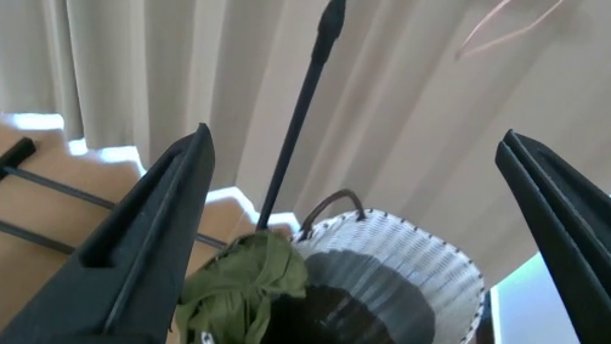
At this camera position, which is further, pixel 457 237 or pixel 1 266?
pixel 457 237

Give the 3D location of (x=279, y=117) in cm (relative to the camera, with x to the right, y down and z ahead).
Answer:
(-6.2, -13.9, 100.5)

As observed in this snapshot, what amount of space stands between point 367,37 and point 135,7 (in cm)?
51.4

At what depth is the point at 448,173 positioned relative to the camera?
1.034 meters

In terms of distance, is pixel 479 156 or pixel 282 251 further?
pixel 479 156

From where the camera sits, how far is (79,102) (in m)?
1.130

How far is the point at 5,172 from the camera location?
1.077 metres

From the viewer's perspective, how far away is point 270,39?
852 millimetres

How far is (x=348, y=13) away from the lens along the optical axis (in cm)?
78.2

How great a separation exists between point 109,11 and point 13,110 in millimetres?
491

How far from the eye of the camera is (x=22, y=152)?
1126mm

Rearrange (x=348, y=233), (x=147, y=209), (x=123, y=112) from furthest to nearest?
(x=123, y=112) > (x=348, y=233) > (x=147, y=209)

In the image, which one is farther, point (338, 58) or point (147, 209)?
point (338, 58)

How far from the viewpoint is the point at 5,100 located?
44.09 inches

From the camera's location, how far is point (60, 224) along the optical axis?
1.023m

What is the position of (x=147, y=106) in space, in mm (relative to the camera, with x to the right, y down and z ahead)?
(-406, -170, 1044)

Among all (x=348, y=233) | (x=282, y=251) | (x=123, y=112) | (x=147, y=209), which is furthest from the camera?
(x=123, y=112)

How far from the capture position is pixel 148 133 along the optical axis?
1.107 meters

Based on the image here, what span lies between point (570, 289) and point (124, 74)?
1085 mm

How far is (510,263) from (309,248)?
60.3 cm

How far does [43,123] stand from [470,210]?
1267 millimetres

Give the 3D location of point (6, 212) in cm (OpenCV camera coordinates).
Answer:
(-73.1, 9.8, 101.1)

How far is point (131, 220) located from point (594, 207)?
155 mm
